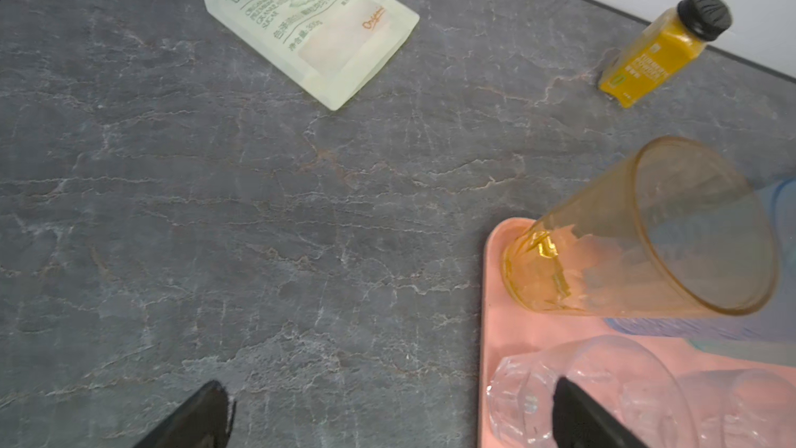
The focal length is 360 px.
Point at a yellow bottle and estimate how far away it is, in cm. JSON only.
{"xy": [690, 24], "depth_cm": 30.6}
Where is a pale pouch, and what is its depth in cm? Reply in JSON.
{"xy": [301, 5], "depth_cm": 32.1}
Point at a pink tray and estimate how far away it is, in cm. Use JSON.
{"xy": [517, 330], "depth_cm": 27.6}
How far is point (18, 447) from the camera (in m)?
0.191
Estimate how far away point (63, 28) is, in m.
0.275
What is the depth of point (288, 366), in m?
0.234
